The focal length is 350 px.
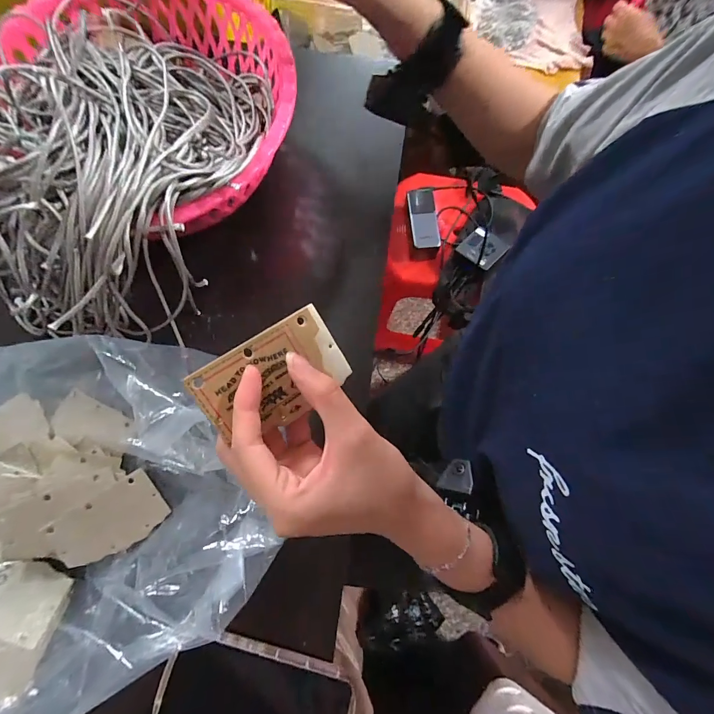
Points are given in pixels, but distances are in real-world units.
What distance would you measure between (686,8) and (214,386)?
1.203 metres

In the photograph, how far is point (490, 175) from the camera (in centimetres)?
70.7

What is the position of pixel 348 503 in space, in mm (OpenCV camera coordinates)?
(-4, 75, 180)

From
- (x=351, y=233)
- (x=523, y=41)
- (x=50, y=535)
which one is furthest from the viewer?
(x=523, y=41)

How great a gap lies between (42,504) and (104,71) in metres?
0.390

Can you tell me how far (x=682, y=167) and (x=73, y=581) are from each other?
20.86 inches

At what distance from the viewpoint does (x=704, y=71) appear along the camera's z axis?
0.210m

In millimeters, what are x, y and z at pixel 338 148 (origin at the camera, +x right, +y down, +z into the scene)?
(-25, -279, 470)

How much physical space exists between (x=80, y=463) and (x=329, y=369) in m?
0.271

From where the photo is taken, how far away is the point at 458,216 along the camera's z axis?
28.80 inches

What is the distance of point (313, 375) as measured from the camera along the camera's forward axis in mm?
192

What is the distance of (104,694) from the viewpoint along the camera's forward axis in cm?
26.6

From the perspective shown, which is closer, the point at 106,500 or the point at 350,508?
the point at 350,508

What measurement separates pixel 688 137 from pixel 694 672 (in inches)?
10.10

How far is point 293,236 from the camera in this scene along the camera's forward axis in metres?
0.407

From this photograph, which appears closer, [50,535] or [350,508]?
[350,508]

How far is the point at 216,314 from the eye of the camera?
38.9 cm

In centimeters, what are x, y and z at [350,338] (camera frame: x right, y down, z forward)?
(-0.8, -2.4, 46.6)

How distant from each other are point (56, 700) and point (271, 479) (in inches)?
12.01

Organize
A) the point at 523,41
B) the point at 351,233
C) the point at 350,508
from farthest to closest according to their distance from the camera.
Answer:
the point at 523,41 → the point at 351,233 → the point at 350,508

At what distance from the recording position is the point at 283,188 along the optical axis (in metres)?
0.415

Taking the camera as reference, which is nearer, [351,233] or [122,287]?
[122,287]

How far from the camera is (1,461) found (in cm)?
32.6
